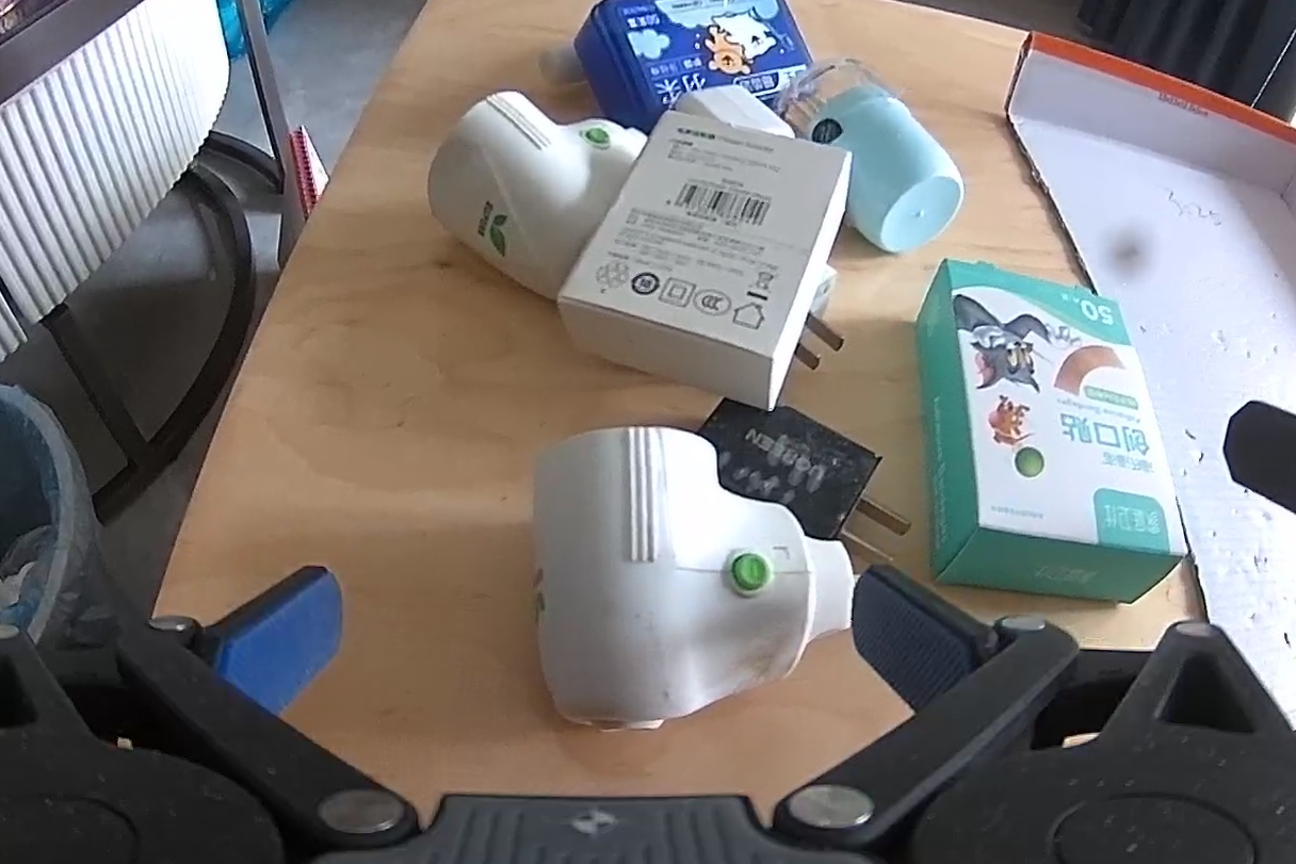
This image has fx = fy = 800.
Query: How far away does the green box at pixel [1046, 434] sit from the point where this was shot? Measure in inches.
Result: approximately 7.3 in
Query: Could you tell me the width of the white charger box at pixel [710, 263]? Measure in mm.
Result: approximately 58 mm
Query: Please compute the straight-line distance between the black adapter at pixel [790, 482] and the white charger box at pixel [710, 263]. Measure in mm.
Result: approximately 56 mm
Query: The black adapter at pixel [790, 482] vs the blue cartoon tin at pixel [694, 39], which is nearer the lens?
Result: the black adapter
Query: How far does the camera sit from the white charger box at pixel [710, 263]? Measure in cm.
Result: approximately 19.1 cm
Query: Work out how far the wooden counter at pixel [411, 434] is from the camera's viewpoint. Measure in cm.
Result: approximately 21.3 cm
